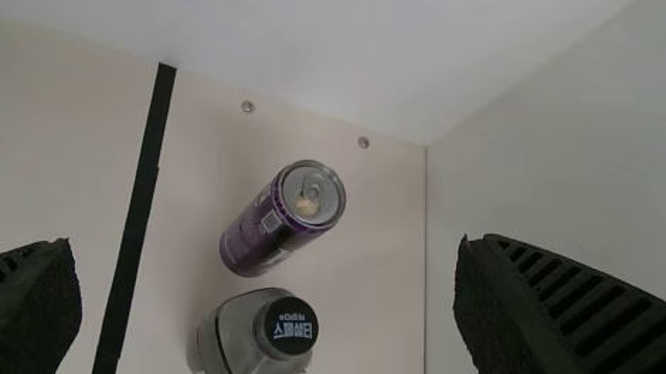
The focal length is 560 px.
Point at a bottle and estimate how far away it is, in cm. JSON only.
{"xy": [254, 342], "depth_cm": 35.9}
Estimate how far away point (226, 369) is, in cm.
38.0
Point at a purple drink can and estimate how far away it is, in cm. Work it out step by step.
Pixel: (301, 204)
Endpoints: (256, 195), (305, 244)
Apparent size = √((305 - 256)² + (244 - 195)²) = 69 px
Actual size ≈ 5.4 cm
Distance = focal length × actual size / apparent size = 560 × 5.4 / 69 = 43.8 cm
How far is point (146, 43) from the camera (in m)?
0.538
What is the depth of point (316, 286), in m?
0.554
